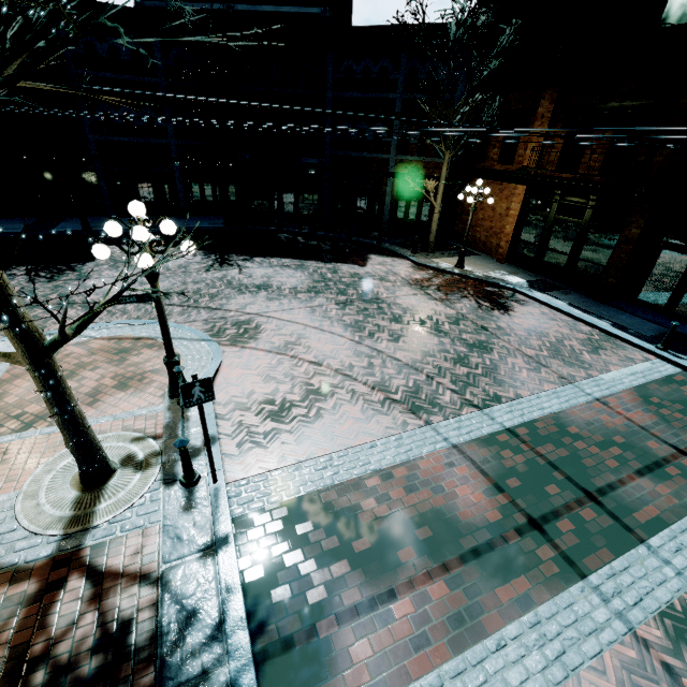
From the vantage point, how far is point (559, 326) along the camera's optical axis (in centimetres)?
1125

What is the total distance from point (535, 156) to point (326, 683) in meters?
16.9

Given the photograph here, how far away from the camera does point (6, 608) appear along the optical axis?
3.84 metres

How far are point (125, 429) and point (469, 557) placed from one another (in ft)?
19.7

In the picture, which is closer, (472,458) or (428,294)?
(472,458)

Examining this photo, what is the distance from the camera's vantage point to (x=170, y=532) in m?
4.62

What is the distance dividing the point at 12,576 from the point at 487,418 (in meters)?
7.73

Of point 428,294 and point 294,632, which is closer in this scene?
point 294,632

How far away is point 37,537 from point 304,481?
3.55 m

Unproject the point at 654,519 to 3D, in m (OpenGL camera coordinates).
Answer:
(4.86, -2.74, -5.37)

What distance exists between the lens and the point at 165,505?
16.3 ft

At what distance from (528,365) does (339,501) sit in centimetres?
648

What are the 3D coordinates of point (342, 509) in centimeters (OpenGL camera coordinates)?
(-1, -252, -521)

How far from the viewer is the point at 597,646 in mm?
3920

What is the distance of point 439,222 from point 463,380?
574 inches

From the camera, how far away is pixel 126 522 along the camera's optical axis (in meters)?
4.71

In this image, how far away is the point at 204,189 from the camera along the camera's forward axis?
21.8m

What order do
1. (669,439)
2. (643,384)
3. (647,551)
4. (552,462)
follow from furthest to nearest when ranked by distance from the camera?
1. (643,384)
2. (669,439)
3. (552,462)
4. (647,551)

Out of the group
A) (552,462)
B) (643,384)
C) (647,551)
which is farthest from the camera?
(643,384)

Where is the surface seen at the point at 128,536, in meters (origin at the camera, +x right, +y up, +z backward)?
(-2.87, -2.57, -4.58)

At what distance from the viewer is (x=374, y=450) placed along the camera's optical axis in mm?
6254

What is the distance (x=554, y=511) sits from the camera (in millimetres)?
5383

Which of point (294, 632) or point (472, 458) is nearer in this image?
point (294, 632)
